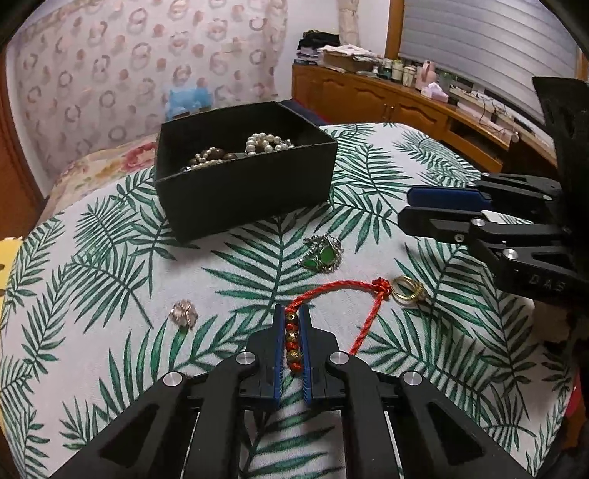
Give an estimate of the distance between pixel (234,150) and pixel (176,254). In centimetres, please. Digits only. 14.3
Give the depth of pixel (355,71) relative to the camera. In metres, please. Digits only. 1.346
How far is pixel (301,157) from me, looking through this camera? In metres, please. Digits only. 0.156
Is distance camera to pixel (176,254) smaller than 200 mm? Yep.
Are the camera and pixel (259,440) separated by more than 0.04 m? Yep.
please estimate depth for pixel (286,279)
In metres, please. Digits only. 0.147
